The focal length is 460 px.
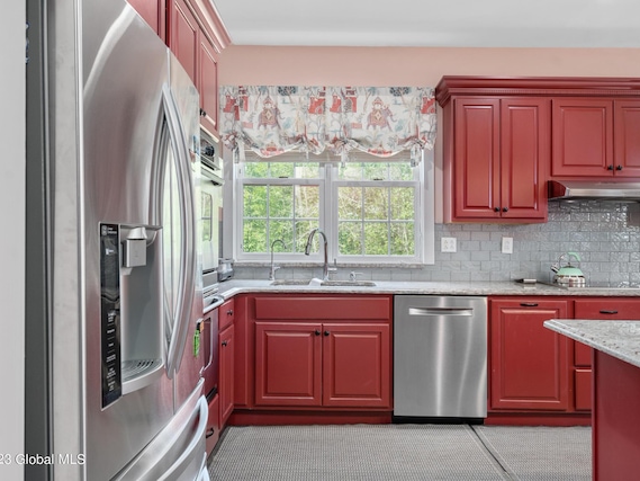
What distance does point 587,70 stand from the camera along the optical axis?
360cm

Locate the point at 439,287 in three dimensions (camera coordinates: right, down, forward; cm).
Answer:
(79, 31, 303)

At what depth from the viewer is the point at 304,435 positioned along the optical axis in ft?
9.36

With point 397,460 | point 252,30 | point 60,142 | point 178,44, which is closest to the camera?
point 60,142

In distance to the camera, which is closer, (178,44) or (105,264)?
(105,264)

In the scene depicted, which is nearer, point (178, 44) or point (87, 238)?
point (87, 238)

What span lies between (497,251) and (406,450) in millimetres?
1685

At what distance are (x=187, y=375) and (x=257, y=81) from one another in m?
2.79

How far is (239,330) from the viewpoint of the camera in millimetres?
2971

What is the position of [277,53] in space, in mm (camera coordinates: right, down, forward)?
(-334, -1463, 3625)

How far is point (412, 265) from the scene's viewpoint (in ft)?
11.7

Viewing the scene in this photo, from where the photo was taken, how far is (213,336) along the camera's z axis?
2405 mm

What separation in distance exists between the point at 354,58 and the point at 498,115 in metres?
1.19

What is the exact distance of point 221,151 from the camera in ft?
11.9

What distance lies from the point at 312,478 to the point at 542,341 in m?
1.67

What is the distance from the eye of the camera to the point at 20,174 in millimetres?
751

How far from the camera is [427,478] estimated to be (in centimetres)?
232

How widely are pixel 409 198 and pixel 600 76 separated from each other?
1.77 m

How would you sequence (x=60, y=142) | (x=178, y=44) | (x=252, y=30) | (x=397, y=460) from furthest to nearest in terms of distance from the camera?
(x=252, y=30) → (x=397, y=460) → (x=178, y=44) → (x=60, y=142)

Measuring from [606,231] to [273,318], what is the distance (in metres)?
2.62

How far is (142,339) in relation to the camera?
3.50 feet

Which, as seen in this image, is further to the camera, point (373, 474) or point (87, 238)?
point (373, 474)

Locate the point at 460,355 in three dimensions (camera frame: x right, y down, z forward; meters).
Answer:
(0.89, 0.73, 2.92)
